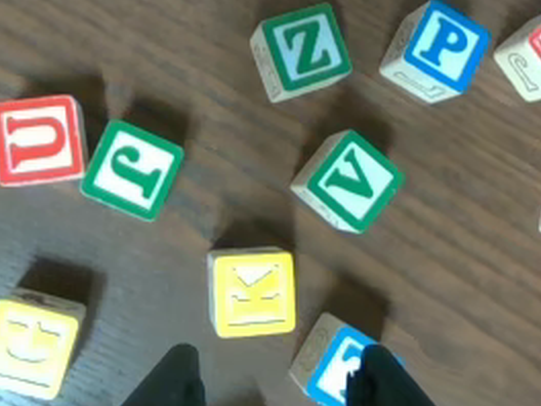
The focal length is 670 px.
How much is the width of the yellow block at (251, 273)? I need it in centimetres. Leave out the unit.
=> 3.1
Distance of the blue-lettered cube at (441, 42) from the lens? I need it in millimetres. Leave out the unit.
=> 272
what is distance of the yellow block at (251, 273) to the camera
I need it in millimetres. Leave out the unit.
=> 252
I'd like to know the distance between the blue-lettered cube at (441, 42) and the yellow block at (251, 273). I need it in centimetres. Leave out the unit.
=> 12.1
